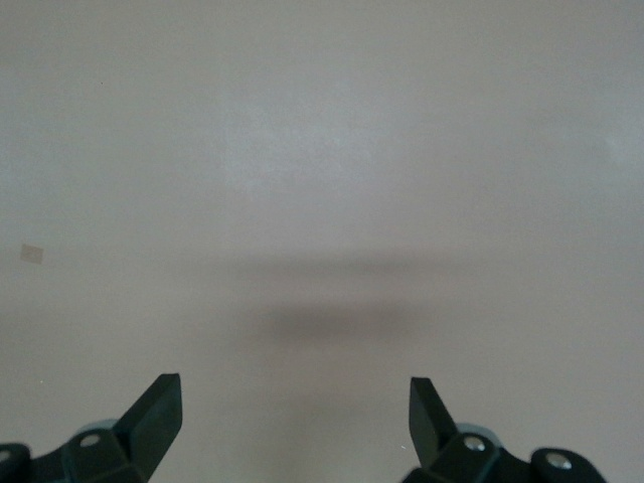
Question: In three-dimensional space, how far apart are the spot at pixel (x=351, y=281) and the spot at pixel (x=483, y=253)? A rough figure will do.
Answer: 20 centimeters.

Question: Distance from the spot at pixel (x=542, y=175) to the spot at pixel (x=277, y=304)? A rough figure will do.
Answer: 43 centimeters.

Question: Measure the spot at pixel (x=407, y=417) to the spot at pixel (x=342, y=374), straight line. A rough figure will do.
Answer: 12 centimeters.

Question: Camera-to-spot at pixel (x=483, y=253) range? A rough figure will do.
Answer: 57 centimeters.

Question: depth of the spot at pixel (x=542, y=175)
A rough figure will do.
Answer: 56 centimeters.

